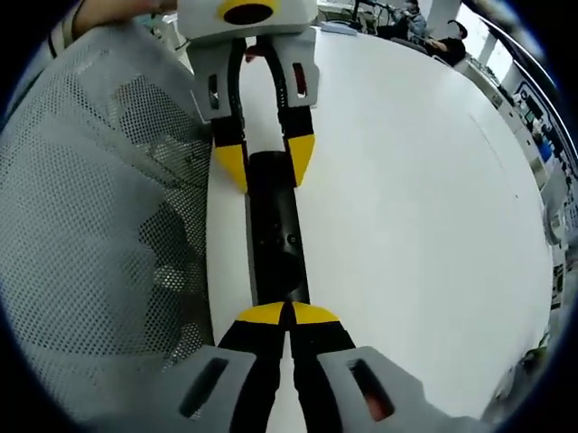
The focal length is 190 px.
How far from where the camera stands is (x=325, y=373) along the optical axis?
4.6 cm

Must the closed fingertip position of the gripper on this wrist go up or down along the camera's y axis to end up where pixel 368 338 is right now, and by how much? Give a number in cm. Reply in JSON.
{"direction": "down", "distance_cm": 4.8}

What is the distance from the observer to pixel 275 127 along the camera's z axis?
0.662 feet

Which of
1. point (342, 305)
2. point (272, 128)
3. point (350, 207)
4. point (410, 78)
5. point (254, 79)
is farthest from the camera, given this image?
point (410, 78)

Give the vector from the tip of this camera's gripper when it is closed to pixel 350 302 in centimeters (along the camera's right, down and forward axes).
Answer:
(4.1, 1.5, 1.1)

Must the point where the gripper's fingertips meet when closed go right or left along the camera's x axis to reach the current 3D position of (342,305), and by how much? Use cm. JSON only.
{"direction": "right", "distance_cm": 3.4}

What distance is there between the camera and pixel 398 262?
0.489 feet

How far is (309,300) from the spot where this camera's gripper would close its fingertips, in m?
0.013

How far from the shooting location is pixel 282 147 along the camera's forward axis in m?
0.191

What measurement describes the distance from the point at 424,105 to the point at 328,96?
0.663ft

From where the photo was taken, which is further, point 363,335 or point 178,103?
point 178,103

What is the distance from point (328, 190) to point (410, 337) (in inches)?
6.51

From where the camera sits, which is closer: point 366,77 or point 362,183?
point 362,183

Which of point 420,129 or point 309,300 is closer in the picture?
point 309,300

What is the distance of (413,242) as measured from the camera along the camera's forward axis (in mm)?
155

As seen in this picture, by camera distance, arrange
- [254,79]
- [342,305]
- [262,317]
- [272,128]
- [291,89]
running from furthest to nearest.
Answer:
[254,79], [272,128], [342,305], [291,89], [262,317]

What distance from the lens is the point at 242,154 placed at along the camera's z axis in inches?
5.52

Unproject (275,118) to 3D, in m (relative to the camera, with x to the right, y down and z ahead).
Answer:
(-0.015, -0.119, 0.207)

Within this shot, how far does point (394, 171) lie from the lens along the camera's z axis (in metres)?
0.182

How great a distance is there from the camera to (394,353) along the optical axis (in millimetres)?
119

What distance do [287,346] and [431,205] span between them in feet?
0.664

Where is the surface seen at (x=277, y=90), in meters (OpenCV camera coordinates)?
(-0.007, -0.097, 0.122)

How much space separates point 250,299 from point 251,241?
49 millimetres

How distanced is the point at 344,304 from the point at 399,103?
30.7cm

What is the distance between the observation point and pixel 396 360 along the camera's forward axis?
0.380 ft

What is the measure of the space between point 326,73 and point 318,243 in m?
0.290

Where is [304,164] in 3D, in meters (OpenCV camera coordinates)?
(0.015, -0.044, 0.154)
